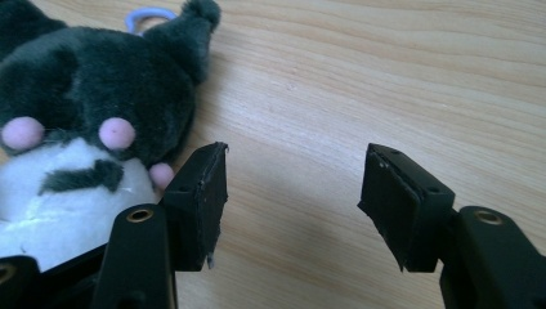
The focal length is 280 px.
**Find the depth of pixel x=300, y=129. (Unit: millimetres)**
approx. 143 millimetres

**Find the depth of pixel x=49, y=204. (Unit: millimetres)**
approx. 76 millimetres

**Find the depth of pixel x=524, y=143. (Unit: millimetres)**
approx. 145 millimetres

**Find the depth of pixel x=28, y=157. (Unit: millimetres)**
approx. 82 millimetres

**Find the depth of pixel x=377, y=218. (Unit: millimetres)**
approx. 87 millimetres

